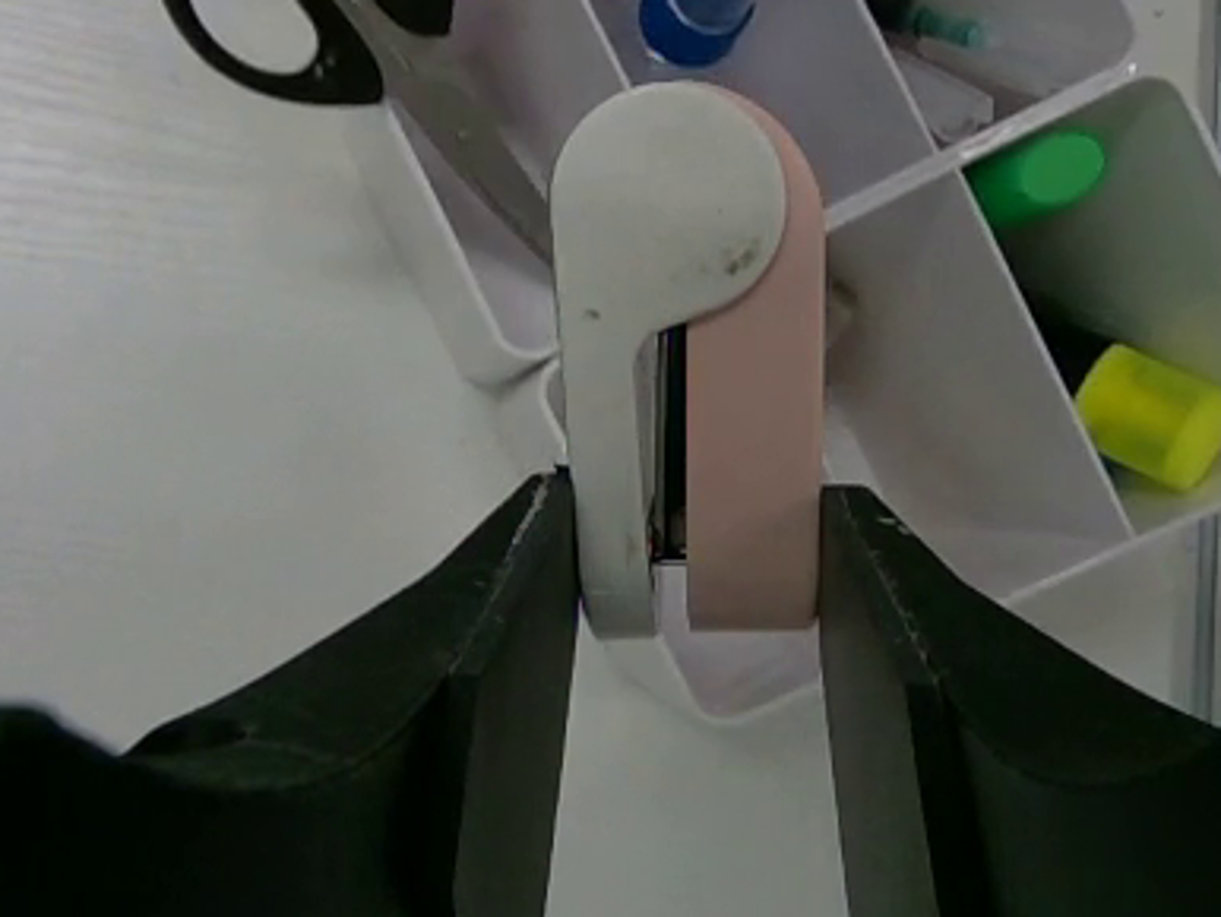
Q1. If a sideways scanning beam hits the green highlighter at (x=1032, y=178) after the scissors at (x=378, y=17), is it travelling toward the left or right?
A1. right

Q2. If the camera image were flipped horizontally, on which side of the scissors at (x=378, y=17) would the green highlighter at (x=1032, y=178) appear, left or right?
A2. left

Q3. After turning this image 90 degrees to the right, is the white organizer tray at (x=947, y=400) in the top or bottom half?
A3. bottom

